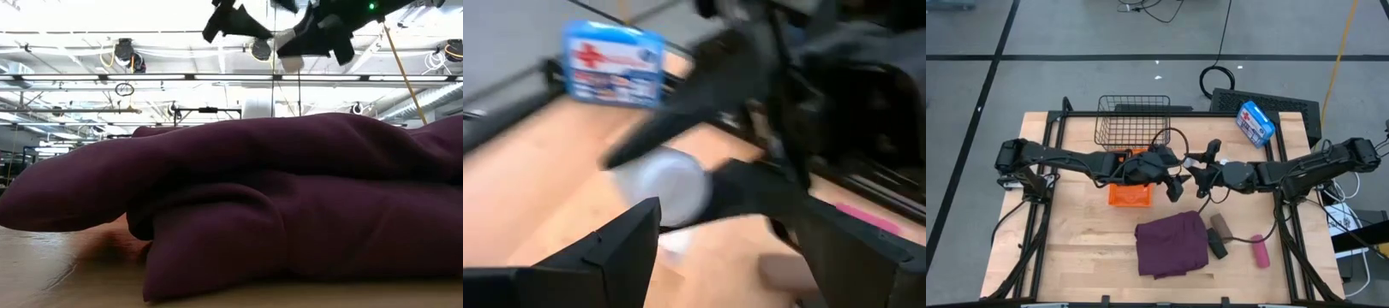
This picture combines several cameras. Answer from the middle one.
In the photo, does the vial located at (664,185) appear to the left of the hand?
Yes
